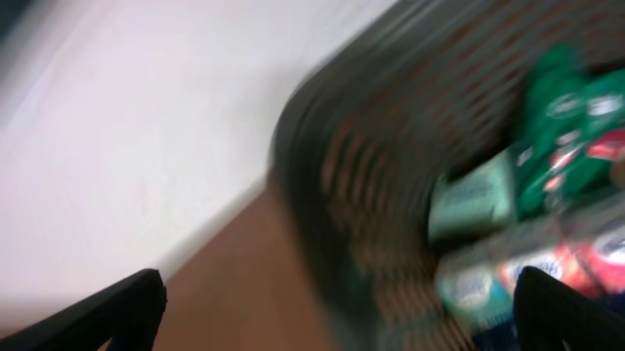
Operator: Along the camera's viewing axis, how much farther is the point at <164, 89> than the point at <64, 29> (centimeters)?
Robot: 6.7 cm
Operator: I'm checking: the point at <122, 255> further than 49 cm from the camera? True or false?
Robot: true
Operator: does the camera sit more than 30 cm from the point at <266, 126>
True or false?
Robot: true
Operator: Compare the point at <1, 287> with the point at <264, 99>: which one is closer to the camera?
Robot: the point at <264, 99>
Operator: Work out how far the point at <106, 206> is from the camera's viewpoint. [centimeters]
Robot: 51.5 cm
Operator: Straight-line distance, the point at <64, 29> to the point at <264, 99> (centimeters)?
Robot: 24.1 cm
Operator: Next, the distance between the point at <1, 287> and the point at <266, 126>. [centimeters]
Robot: 54.2 cm
